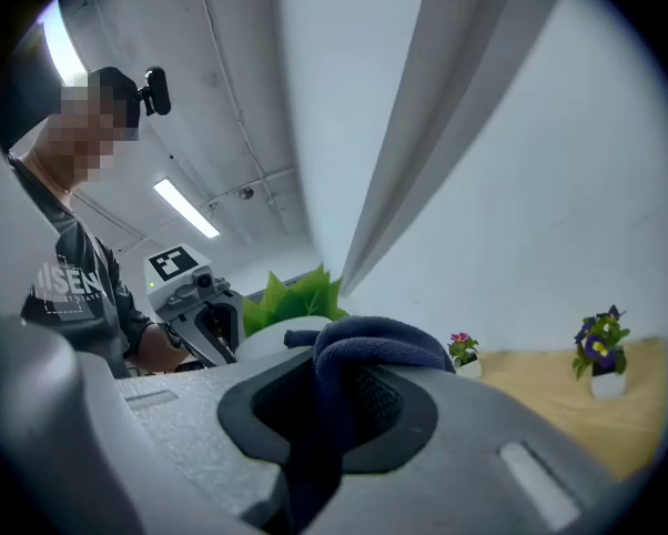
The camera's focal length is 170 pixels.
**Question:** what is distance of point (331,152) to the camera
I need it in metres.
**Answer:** ~0.774 meters

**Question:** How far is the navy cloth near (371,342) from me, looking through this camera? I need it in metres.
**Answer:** ~0.079 meters

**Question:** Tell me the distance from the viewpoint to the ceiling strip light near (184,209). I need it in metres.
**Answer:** ~1.593 meters

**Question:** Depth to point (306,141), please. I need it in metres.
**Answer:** ~1.087 meters

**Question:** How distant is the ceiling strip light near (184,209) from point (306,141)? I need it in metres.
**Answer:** ~1.720 meters

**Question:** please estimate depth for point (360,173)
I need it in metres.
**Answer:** ~0.599 meters

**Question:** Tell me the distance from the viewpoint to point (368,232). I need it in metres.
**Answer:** ~0.996 meters

